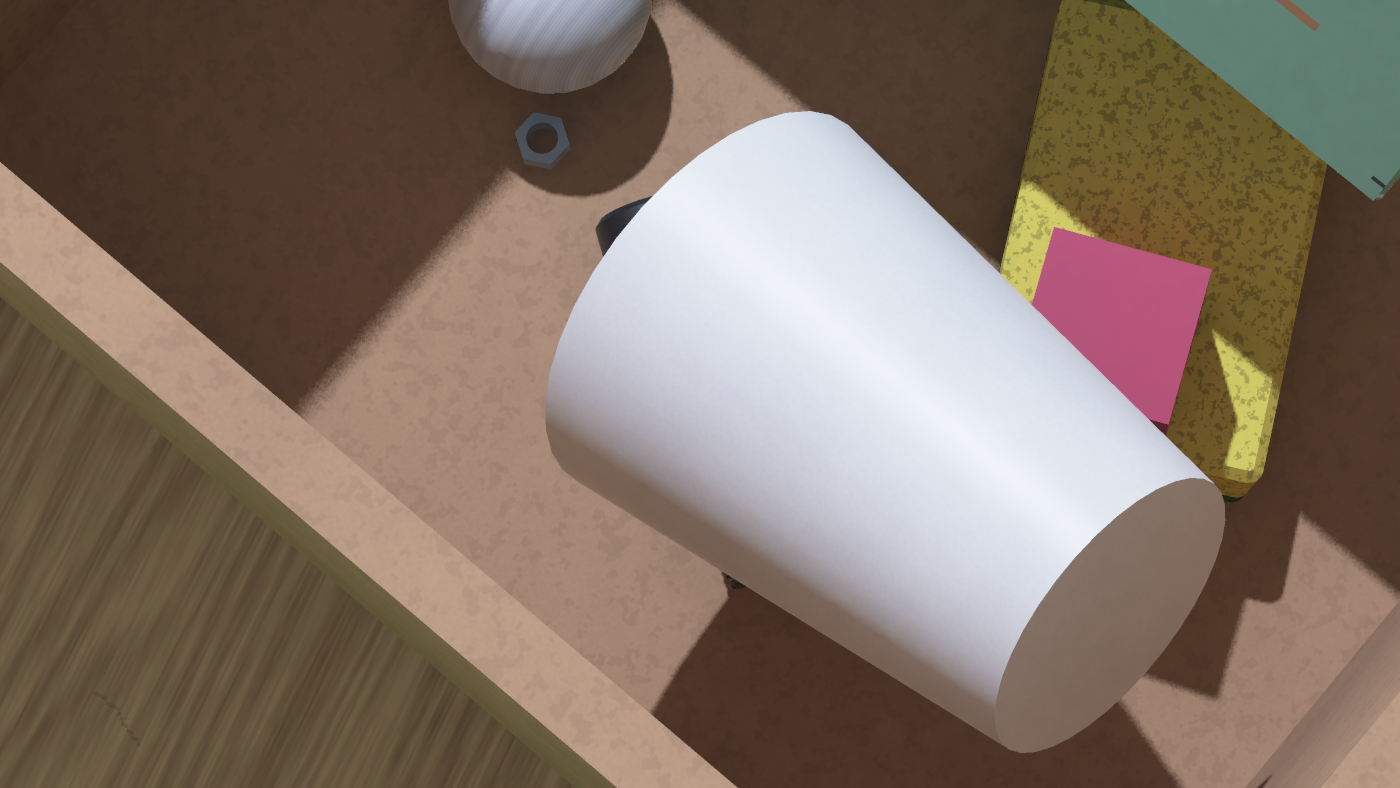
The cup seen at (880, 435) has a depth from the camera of 66 cm.
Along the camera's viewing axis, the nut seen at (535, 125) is 79 cm out.
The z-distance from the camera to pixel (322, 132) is 79 cm.
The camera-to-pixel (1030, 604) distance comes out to 65 cm.
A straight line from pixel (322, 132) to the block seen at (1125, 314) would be 17 cm long.
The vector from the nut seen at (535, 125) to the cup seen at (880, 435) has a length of 15 cm.
